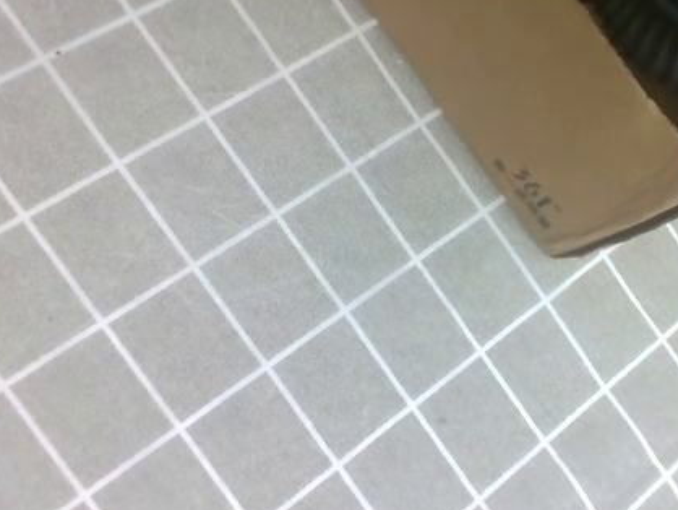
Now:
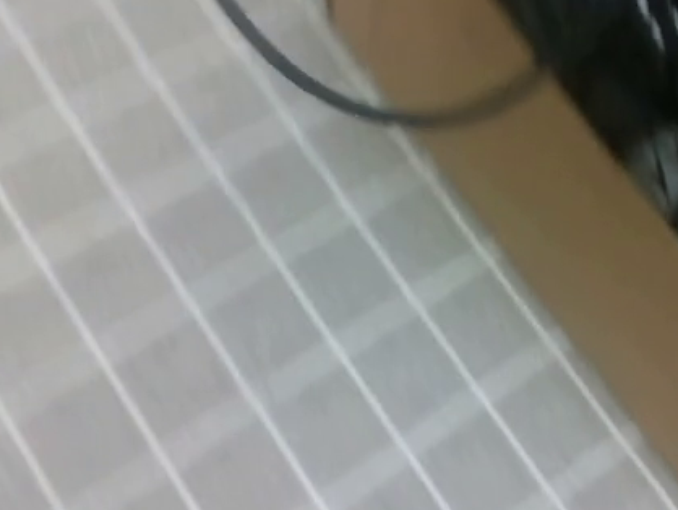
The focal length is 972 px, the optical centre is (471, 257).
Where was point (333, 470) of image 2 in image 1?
[126, 127]
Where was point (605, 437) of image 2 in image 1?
[403, 115]
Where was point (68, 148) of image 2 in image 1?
out of view
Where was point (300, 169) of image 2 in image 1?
out of view
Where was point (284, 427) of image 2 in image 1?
[72, 82]
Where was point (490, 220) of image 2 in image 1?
out of view
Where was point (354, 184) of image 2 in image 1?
out of view
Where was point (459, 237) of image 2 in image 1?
out of view
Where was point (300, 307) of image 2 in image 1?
out of view
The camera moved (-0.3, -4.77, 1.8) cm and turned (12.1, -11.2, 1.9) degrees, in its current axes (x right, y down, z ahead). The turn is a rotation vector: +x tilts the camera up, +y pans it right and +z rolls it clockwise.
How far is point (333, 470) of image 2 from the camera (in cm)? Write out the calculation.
In image 1: (126, 127)
Lens distortion: small
Without the rotation = (126, 127) rotated by (-12.1, 11.2, -1.9) degrees = (330, 343)
Shift in y = 343 - 470 = -127 px
Pixels from centre = 343 - 257 = 86 px
Depth = (focal length × move down - pixels from centre × move ahead) / shift = (972 × (-4.77) - 86 × 1.8) / (-127) = (-4636.44 - 154.8) / (-127) = -4791.24 / (-127) = 37.7 cm
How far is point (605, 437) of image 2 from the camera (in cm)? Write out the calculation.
In image 1: (403, 115)
Lens distortion: small
Without the rotation = (403, 115) rotated by (-12.1, 11.2, -1.9) degrees = (593, 321)
Shift in y = 321 - 437 = -116 px
Pixels from centre = 321 - 257 = 64 px
Depth = (focal length × move down - pixels from centre × move ahead) / shift = (972 × (-4.77) - 64 × 1.8) / (-116) = (-4636.44 - 115.2) / (-116) = -4751.64 / (-116) = 41.0 cm
